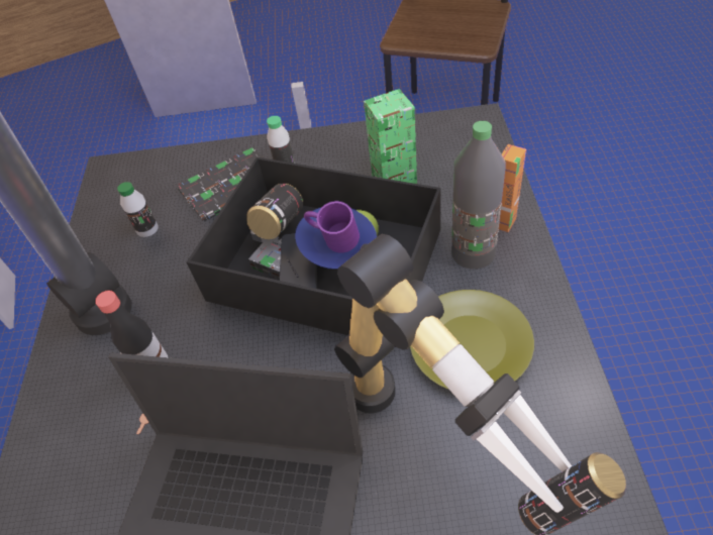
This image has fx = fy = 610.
the laptop @ column 239, row 471 depth:
97 cm
depth to the box @ column 392, row 136:
124 cm
deeper object, the spot at column 430, row 307 vs the spot at column 364, row 198:
The spot at column 364, row 198
the spot at column 215, row 284 depth estimate:
115 cm
deeper of the spot at column 552, row 527 and the spot at column 105, row 281:
The spot at column 105, row 281
